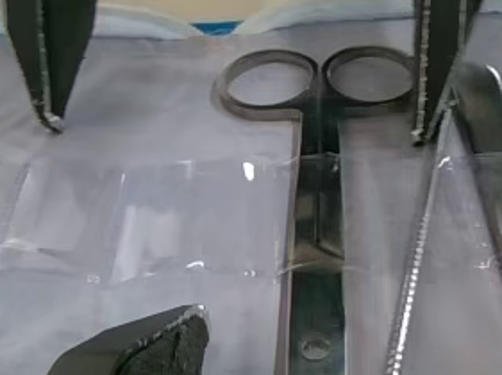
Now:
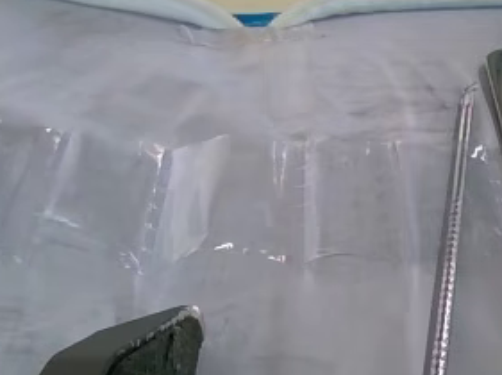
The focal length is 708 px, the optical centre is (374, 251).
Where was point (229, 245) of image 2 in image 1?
[199, 263]
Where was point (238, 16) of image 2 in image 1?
[198, 26]
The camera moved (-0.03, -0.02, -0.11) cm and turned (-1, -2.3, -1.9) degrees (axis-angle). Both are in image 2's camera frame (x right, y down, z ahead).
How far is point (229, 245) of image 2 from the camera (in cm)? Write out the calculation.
In image 1: (199, 263)
Lens distortion: small
Corrected for the turn = (199, 263) rotated by (1, 2.3, 1.9) degrees = (229, 245)
Disparity in x = 229 - 229 = 0 px, too small to triangulate
Depth by eye: about 11.5 cm
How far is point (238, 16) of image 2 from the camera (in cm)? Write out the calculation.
In image 1: (198, 26)
Lens distortion: small
Corrected for the turn = (198, 26) rotated by (1, 2.3, 1.9) degrees = (235, 9)
Disparity in y = 9 - 16 = -7 px, too small to triangulate
Depth by eye: about 17.1 cm
